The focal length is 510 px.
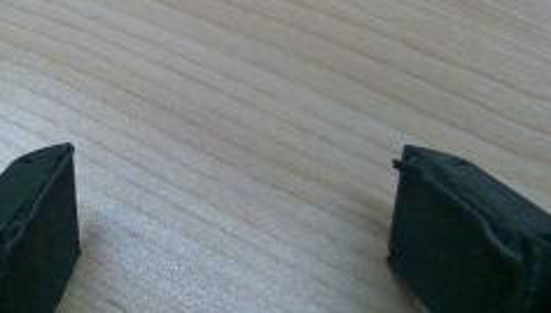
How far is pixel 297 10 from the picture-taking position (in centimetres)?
14.0

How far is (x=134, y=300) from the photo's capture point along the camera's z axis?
0.097m

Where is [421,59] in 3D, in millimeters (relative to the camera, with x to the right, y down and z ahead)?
(36, -25, 137)

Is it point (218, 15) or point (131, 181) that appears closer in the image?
point (131, 181)

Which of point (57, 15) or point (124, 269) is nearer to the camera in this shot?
point (124, 269)

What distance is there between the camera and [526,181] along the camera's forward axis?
123 mm

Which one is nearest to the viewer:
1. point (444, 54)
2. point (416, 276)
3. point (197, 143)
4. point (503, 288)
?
point (503, 288)

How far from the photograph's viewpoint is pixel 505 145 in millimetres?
127

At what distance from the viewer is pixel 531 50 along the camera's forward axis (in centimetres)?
14.4

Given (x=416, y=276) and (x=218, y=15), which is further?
(x=218, y=15)

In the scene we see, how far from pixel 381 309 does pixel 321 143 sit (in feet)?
0.125

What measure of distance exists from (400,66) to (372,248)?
0.050 meters

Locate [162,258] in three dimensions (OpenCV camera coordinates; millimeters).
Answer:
(-23, 21, 102)

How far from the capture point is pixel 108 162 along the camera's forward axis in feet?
0.362

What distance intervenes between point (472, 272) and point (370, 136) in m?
0.053

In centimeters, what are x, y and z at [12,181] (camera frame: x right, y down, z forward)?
(-3.9, 0.4, 7.0)

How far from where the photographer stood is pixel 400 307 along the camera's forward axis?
0.105 m

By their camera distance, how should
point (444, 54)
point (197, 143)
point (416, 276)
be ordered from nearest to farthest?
point (416, 276) < point (197, 143) < point (444, 54)

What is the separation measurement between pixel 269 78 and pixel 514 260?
0.246ft

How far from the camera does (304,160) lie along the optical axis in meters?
0.118

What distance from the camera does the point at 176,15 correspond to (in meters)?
0.134

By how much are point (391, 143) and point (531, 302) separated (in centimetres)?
6.0

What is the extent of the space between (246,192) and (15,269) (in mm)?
59
